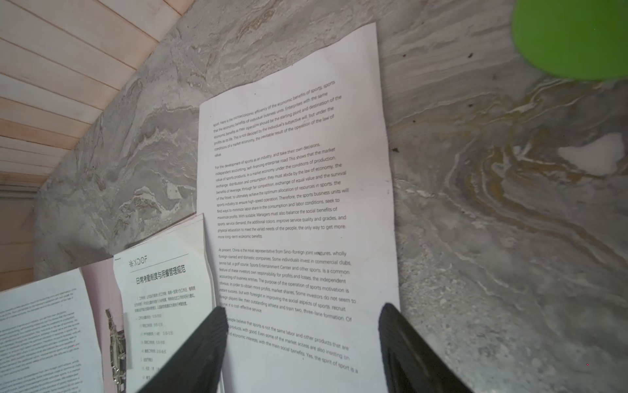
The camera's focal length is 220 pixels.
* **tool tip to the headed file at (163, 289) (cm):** 26.2
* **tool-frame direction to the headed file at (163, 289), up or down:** down
